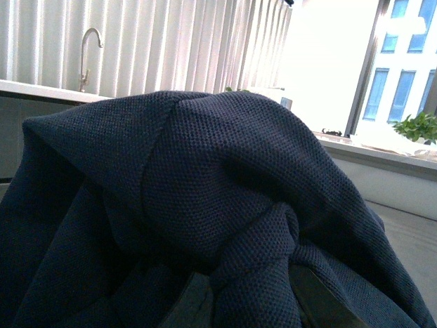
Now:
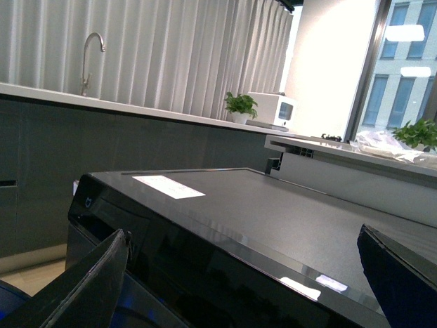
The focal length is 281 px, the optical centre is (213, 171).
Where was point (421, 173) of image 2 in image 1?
[422, 165]
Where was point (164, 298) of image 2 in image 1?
moved
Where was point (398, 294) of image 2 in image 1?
on the gripper
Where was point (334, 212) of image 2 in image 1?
hidden
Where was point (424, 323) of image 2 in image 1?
on the gripper
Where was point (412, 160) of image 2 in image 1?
[412, 153]
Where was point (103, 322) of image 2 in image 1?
on the gripper
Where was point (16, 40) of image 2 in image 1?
[13, 36]
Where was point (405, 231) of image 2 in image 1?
[406, 224]
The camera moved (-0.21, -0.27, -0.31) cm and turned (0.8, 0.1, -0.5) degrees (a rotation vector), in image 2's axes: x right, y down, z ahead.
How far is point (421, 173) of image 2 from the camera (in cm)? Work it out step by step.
Match in image 1: (422, 165)
Lens distortion: small
With the camera's turn undone = (422, 165) rotated by (-0.8, -0.1, 0.5) degrees = (421, 171)
Disparity in y = 171 - 173 = -2 px, too small to triangulate
Estimated depth ≈ 66.4 cm
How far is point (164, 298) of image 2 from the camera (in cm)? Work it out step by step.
Match in image 1: it moved, so can't triangulate
Estimated depth ≈ 34.2 cm
